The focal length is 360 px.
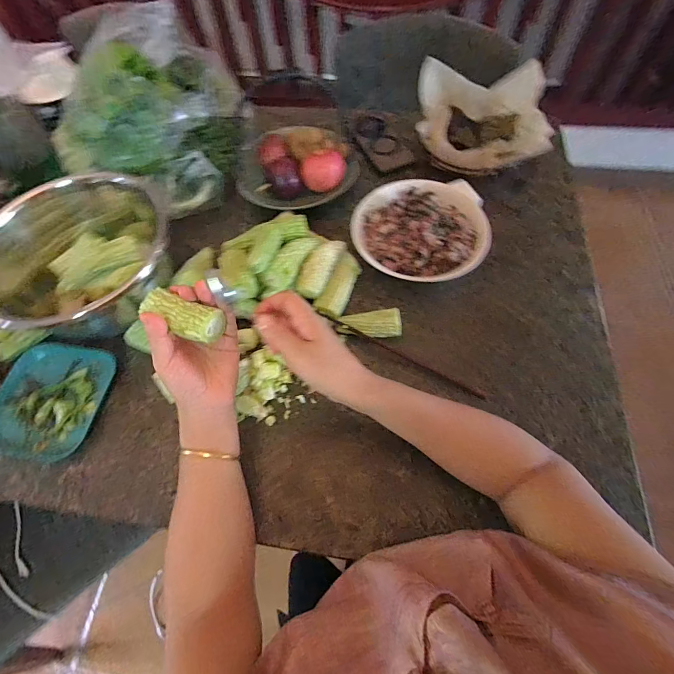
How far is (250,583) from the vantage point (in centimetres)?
35.4

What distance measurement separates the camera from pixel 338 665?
0.867 feet

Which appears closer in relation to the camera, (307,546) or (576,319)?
(307,546)

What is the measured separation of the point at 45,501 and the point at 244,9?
1580mm

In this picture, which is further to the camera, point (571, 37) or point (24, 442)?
point (571, 37)

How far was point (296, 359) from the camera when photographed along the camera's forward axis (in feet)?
1.13

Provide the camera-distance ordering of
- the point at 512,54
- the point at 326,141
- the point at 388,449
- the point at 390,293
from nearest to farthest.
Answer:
the point at 388,449 < the point at 390,293 < the point at 326,141 < the point at 512,54

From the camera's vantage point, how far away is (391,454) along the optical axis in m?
0.43

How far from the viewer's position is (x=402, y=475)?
41.3 cm

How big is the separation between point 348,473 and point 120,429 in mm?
297

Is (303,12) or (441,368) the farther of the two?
(303,12)

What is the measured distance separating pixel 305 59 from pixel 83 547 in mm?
1636

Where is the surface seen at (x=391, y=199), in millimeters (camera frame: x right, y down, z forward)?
(82, -206, 535)

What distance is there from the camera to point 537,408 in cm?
43.9

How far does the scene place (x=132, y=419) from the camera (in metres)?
0.46

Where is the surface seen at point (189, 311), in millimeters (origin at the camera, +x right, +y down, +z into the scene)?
(-146, -25, 354)

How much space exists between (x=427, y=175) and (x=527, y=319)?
1.175ft

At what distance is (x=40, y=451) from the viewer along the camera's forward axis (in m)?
0.44

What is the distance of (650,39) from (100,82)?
1.70 meters

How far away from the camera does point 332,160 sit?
1.864 ft

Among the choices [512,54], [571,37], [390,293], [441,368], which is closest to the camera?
[441,368]

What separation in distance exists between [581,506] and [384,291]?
345 millimetres

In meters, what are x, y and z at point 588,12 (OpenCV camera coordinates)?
(0.796, -1.027, 1.128)
